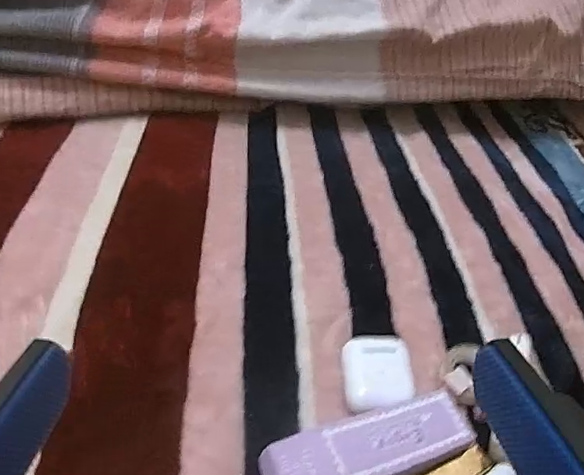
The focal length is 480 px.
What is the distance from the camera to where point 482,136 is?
0.57 meters

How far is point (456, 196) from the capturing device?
455 millimetres

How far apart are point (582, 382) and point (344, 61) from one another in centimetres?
39.4

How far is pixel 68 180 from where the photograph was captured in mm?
386

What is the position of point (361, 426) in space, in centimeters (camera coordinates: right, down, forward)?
(3.6, 9.8, 23.2)

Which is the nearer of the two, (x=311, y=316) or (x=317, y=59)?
(x=311, y=316)

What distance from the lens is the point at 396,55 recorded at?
0.50 m

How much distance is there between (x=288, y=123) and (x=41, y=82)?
0.904 ft

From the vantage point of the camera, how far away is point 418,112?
593 mm

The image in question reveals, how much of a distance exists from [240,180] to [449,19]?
1.029 feet

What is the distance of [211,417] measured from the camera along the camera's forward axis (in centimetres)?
25.0

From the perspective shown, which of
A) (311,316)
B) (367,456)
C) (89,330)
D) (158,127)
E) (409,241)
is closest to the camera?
(367,456)

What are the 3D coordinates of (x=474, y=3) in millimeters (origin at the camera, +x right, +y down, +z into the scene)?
(224, -277, 498)

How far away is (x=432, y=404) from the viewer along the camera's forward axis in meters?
0.25

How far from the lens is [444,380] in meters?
0.28

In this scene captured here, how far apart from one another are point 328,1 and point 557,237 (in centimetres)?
34.8

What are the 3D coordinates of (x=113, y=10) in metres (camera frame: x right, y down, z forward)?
(-0.186, -0.236, 0.436)

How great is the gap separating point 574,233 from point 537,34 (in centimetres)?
25.6

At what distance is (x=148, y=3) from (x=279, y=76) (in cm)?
16.3

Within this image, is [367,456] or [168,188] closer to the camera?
[367,456]

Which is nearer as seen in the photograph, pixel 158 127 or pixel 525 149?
pixel 158 127

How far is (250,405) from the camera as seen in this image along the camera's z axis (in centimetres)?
26.0

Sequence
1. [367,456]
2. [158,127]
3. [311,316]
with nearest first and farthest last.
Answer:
[367,456] → [311,316] → [158,127]
